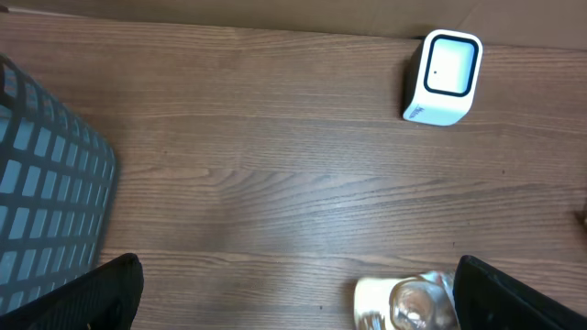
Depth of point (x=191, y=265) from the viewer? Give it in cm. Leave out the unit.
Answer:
42.8
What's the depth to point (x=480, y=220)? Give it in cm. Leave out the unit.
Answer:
46.7
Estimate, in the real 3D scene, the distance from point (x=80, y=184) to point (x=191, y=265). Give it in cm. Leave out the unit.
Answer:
18.1
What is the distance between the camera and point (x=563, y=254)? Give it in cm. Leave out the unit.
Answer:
46.3
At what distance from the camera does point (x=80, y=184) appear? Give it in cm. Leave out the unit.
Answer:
33.2
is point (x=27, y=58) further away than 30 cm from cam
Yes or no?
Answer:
Yes.
